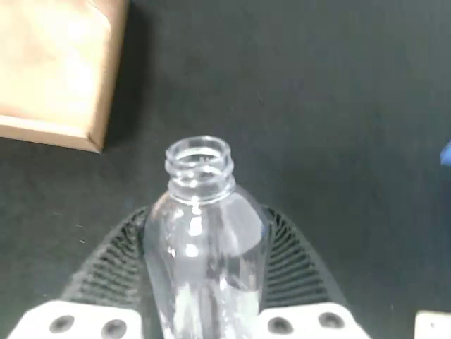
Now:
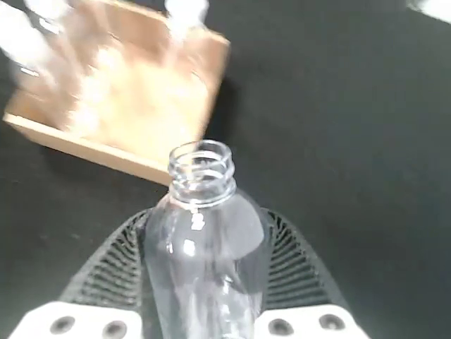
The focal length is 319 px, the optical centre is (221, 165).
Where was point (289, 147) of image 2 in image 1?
[220, 81]
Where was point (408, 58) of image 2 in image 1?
out of view
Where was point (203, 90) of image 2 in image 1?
[106, 24]
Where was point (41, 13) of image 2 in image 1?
out of view
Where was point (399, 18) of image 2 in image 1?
out of view
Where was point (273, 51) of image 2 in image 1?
out of view
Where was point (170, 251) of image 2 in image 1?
moved
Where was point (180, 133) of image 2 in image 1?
[85, 80]
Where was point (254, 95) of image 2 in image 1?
[170, 23]
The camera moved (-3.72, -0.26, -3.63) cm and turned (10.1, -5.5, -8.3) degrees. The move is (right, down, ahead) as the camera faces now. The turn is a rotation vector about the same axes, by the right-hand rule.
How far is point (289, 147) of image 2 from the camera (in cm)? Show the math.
In image 1: (220, 81)
Lens distortion: small
Without the rotation = (220, 81) rotated by (-10.1, 5.5, 8.3) degrees = (258, 141)
Shift in x = 258 − 289 = -31 px
Pixels from centre = 258 − 221 = 37 px
Depth = (focal length × move right − pixels from centre × move ahead) ÷ shift = (319 × (-3.72) − 37 × (-3.63)) ÷ (-31) = (-1186.68 − (-134.31)) ÷ (-31) = -1052.37 ÷ (-31) = 33.9 cm
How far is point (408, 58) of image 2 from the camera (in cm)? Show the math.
In image 1: out of view, so can't triangulate
Depth by eye ≈ 37.6 cm
